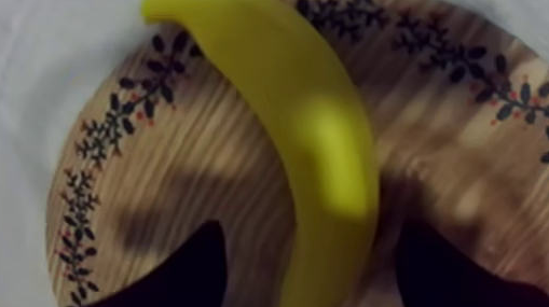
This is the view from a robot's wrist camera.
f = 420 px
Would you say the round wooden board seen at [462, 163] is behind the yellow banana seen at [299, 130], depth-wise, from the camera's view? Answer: yes
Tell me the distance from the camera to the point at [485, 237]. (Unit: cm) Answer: about 17.7 cm
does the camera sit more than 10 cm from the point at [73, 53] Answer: yes
